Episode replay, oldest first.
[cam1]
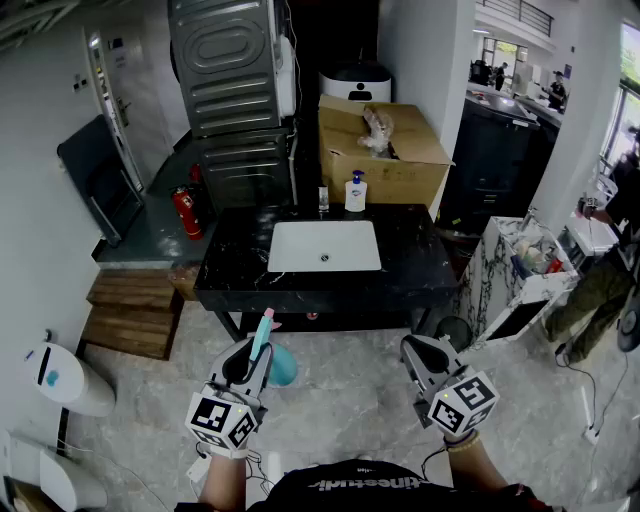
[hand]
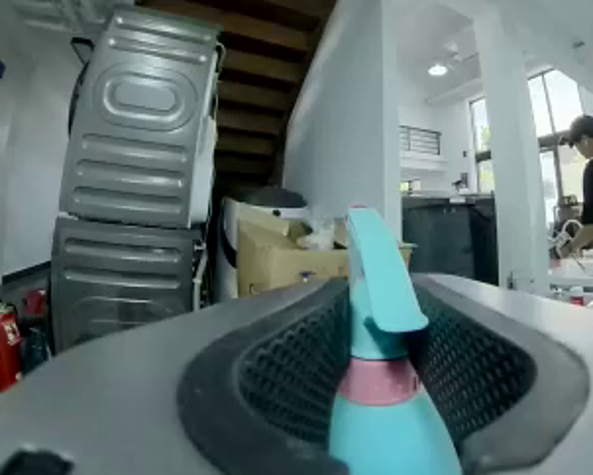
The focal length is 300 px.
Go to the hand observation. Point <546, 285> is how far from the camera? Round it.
roughly 1.5 meters
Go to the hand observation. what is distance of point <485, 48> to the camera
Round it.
roughly 1.5 meters
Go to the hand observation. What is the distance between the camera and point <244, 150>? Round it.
roughly 2.7 meters
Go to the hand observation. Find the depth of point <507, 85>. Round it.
roughly 1.4 meters
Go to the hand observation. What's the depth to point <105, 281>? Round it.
roughly 1.1 meters
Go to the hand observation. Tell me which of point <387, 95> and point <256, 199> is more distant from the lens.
point <256, 199>
